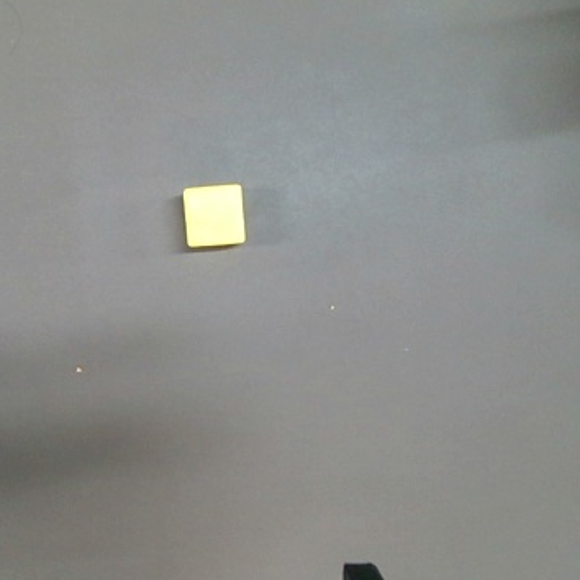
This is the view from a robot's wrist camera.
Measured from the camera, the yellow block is 21.4 inches away.
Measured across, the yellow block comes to 1.9 inches.
